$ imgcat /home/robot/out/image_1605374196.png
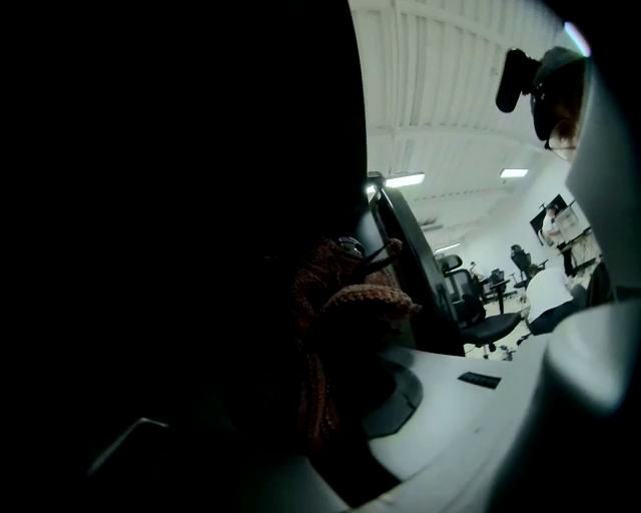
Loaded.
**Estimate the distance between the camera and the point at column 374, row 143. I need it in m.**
1.67 m

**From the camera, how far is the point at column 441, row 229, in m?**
3.63 m

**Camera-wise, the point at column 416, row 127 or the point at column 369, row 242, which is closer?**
the point at column 369, row 242

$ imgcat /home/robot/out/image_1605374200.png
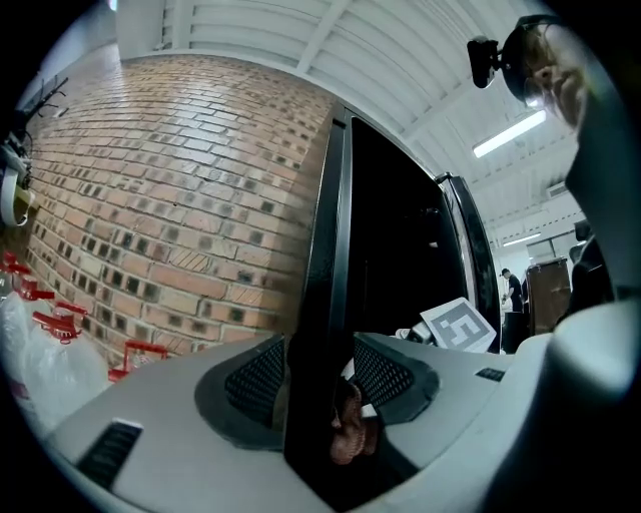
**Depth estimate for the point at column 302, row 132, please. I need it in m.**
0.65 m

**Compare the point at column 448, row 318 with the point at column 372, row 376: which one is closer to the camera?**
the point at column 372, row 376

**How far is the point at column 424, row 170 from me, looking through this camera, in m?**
0.30 m

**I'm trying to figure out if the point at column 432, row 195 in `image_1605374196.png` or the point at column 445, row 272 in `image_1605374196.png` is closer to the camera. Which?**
the point at column 445, row 272 in `image_1605374196.png`

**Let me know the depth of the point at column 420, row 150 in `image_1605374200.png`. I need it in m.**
1.59 m

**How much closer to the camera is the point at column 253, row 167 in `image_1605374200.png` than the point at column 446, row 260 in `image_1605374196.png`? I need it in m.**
0.82 m

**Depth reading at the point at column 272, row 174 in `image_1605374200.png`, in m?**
0.52 m

